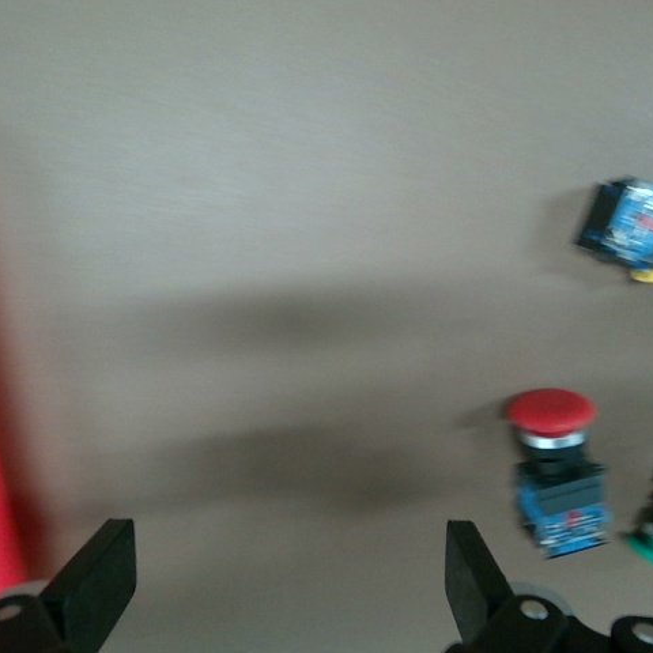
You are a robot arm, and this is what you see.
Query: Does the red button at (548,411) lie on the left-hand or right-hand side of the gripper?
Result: right
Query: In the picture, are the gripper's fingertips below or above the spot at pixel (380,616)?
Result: above
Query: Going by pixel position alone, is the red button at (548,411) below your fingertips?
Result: no
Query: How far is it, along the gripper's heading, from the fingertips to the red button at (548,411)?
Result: 9.1 centimeters
